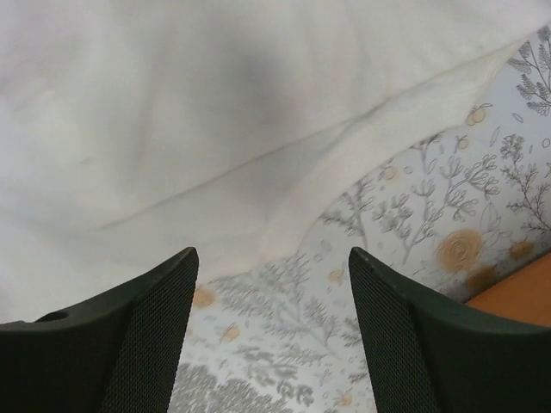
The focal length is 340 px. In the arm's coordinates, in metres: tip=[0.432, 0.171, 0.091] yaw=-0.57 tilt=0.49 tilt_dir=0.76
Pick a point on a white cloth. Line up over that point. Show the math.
White cloth: pixel (169, 125)
Going straight down, the gripper lands at: (258, 189)
Gap right in the image ≈ -0.053 m
Gap up in the image ≈ 0.044 m
Image right, in the arm's axes = (cos(yaw), sin(yaw)) = (cos(-0.57), sin(-0.57)) = (0.842, -0.540)
Image up, in the arm's axes = (-sin(yaw), cos(yaw)) = (0.540, 0.842)
Move = gap right × image right + gap up × image up = -0.053 × (0.842, -0.540) + 0.044 × (0.540, 0.842) = (-0.021, 0.066) m
Goal = tip + move = (0.432, 0.171) + (-0.021, 0.066) = (0.411, 0.237) m
Length of the move = √((-0.021)² + 0.066²) = 0.069 m
Lined up before the move (within 0.02 m)? 0.069 ≥ 0.02, so no
